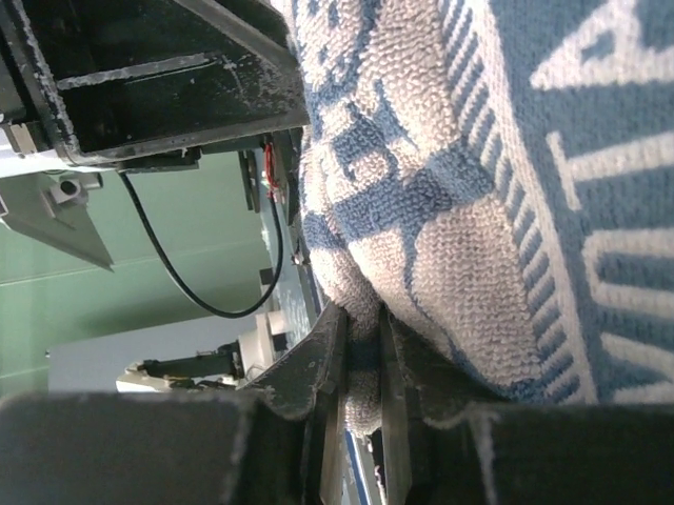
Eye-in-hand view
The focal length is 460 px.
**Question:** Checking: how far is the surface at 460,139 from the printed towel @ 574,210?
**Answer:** Straight line: 0.025 meters.

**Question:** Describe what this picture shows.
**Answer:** A dark gripper pinches a blue and off-white patterned towel with lettering, with black machinery, a black cable and a pale green surface in the background.

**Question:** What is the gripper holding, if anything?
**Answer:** A blue and beige towel

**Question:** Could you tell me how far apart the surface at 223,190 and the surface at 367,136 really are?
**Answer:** That's roughly 1.426 meters.

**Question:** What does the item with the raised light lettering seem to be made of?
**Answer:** It seems to be made of looped terry fabric.

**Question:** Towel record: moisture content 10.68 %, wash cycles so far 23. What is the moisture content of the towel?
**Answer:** The towel's moisture content is 10.68 %.

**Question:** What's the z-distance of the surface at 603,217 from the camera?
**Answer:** Close to 0.060 meters.

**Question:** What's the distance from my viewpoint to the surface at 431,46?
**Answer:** 0.079 meters from the camera.

